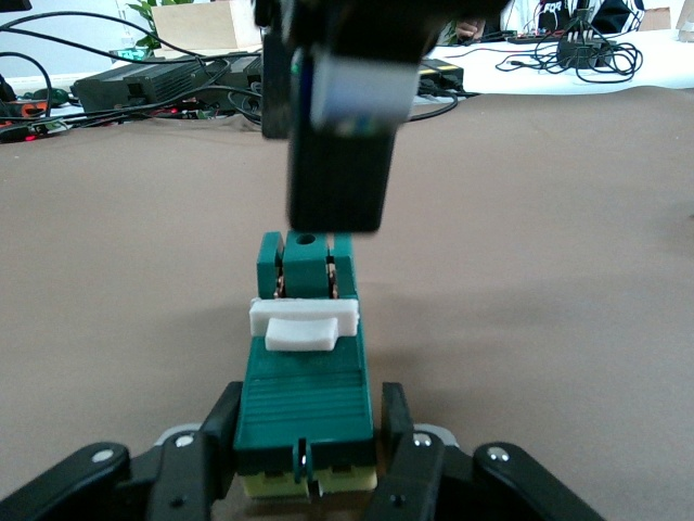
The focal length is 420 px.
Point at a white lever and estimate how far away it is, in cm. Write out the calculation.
Position in the image: (305, 327)
Opposite edges: (251, 324), (357, 324)
Apparent span = 357 - 251 = 106 px
Physical span ≈ 3.8 cm
Distance = focal length · physical span / apparent span = 420 · 3.8 / 106 = 15.1 cm
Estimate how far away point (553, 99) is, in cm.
54.6
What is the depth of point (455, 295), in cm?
22.3
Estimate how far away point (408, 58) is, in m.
0.097
